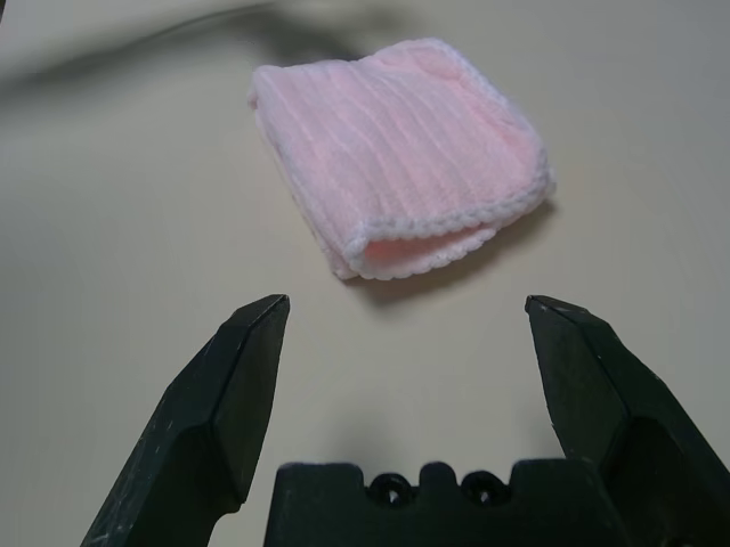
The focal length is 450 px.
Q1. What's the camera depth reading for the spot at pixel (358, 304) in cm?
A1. Roughly 21.3 cm.

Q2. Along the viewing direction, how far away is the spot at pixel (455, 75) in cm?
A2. Roughly 27.6 cm.

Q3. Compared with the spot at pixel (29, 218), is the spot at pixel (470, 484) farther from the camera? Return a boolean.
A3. False

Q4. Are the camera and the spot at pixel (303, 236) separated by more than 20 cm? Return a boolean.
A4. True

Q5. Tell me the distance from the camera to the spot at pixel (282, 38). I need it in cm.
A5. Roughly 38.4 cm.

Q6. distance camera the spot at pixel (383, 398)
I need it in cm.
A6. Roughly 18.4 cm.

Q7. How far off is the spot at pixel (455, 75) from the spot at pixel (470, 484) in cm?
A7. Roughly 26.7 cm.

